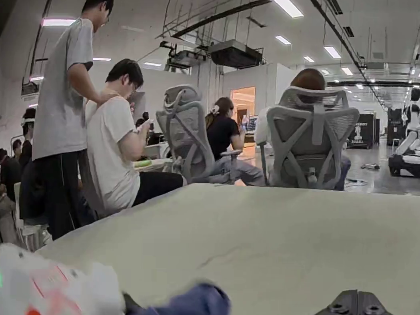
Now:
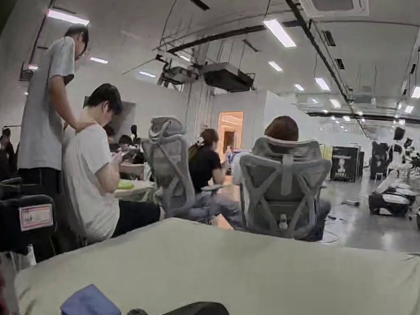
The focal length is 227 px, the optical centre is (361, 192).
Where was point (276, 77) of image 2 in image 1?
[284, 50]
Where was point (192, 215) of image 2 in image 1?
[213, 181]
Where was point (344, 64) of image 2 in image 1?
[353, 32]
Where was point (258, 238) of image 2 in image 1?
[288, 191]
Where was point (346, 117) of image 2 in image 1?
[359, 84]
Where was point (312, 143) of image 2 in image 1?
[340, 92]
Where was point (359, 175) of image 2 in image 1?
[376, 142]
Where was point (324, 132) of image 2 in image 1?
hidden
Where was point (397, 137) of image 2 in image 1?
[413, 98]
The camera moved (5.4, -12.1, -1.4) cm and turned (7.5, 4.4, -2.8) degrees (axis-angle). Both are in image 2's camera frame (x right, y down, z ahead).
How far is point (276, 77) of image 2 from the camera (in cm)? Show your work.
In image 1: (284, 50)
Lens distortion: too large to triangulate
Estimated depth ≈ 766.5 cm
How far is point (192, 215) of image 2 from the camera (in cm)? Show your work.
In image 1: (213, 181)
Lens distortion: too large to triangulate
Estimated depth ≈ 143.4 cm
